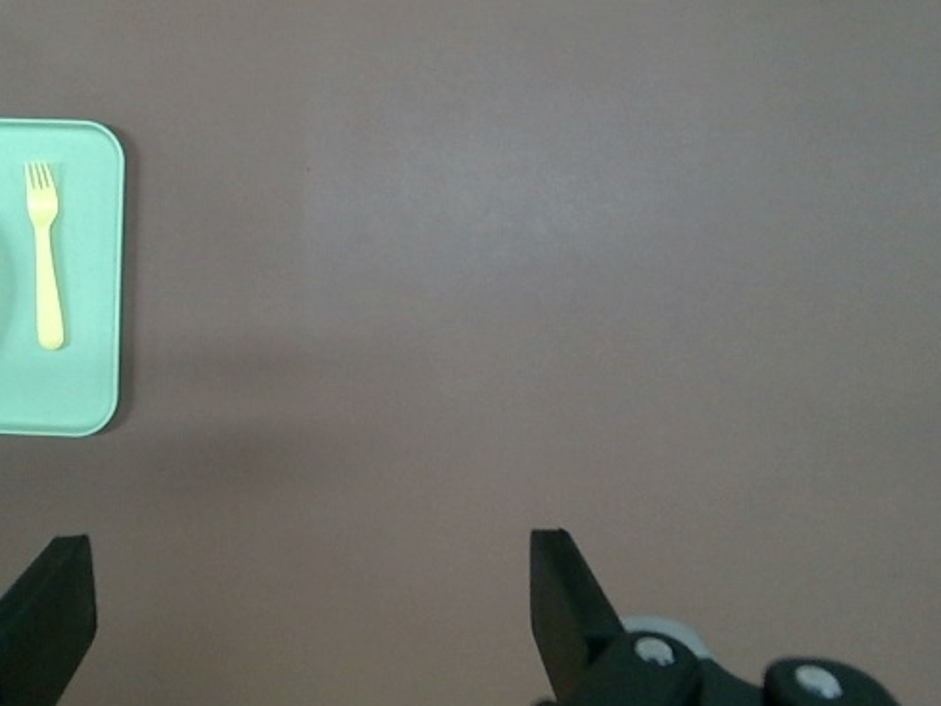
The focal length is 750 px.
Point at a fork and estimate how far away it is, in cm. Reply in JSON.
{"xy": [39, 183], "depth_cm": 62.7}
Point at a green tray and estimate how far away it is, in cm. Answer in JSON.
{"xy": [4, 386], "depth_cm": 63.0}
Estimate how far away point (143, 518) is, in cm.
63.3
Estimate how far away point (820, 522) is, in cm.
62.4
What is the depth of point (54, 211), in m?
0.627
